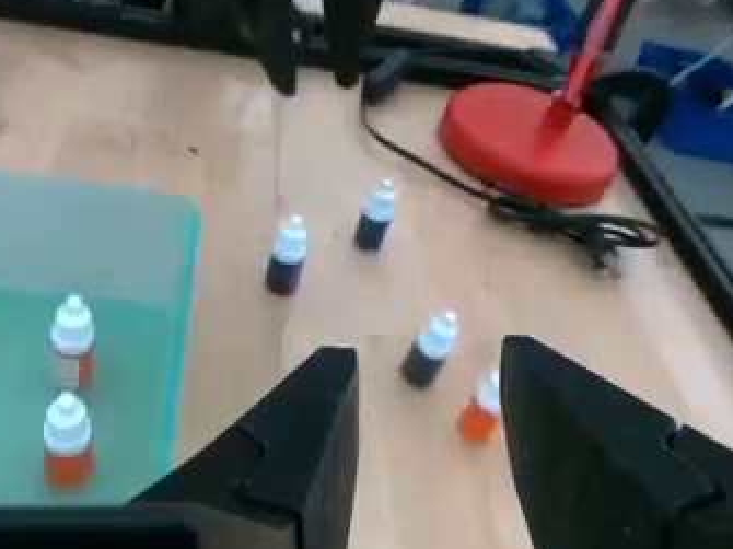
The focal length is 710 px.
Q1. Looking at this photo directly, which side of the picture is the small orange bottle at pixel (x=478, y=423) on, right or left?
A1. right

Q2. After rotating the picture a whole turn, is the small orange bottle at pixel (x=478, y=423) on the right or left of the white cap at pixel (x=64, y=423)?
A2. right

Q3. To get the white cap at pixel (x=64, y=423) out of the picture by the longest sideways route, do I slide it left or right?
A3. right

